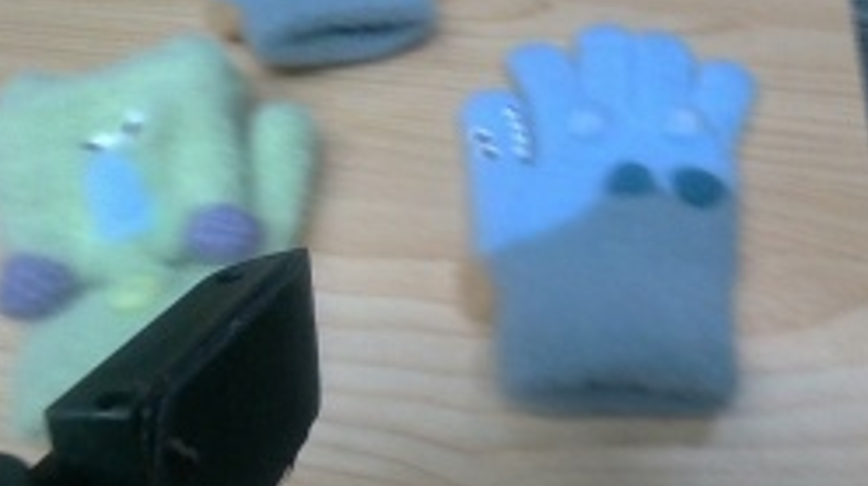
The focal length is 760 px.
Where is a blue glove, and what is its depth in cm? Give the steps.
Location: (603, 222)
Edge pixels: (470, 211), (736, 229)
Size in pixels = sqrt((736 - 470)^2 + (229 - 211)^2) = 267 px
Real size: about 7.0 cm
Depth = focal length * real size / size in pixels = 760 * 7.0 / 267 = 19.9 cm
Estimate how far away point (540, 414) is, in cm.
18.1
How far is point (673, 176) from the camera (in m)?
0.206
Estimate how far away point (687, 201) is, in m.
0.200
